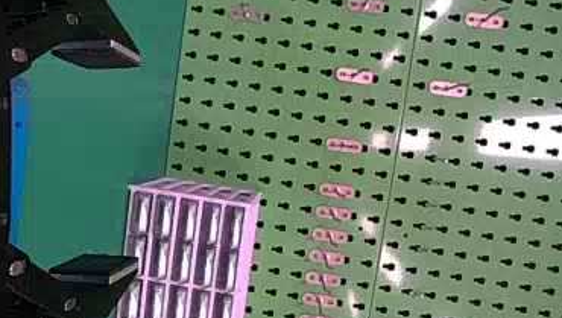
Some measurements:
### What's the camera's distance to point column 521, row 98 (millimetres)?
Roughly 676 mm from the viewpoint.

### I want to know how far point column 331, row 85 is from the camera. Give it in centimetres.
It's roughly 70.0 cm from the lens.

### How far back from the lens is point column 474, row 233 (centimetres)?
69.7 cm.

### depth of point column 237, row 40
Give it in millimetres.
The depth is 727 mm.

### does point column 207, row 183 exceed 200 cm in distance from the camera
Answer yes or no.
no

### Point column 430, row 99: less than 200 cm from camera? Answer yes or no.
yes

